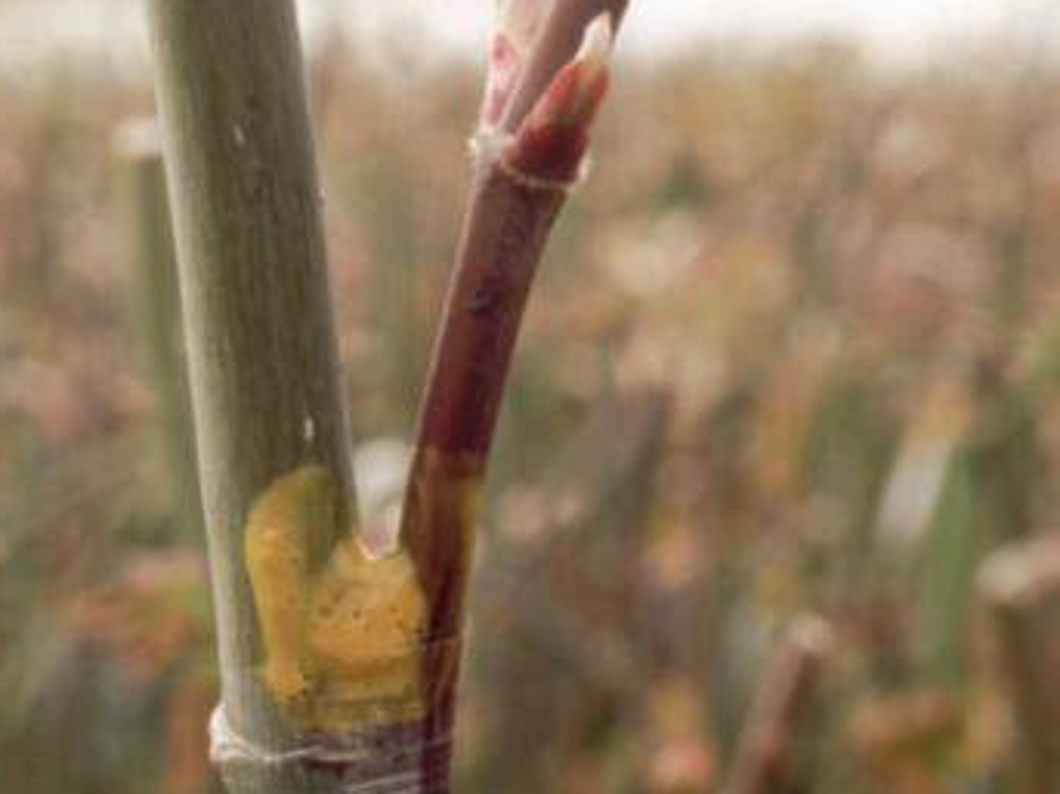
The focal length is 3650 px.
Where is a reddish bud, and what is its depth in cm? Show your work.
Position in the image: (563, 115)
Opposite edges: (536, 180), (610, 20)
Size in the image = sqrt((610 - 536)**2 + (180 - 20)**2) = 176 px
Real size ~ 1.0 cm
Depth = focal length * real size / size in the image = 3650 * 1.0 / 176 = 20.7 cm
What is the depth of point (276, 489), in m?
0.216
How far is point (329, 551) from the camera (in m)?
0.217
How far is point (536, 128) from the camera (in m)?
0.213
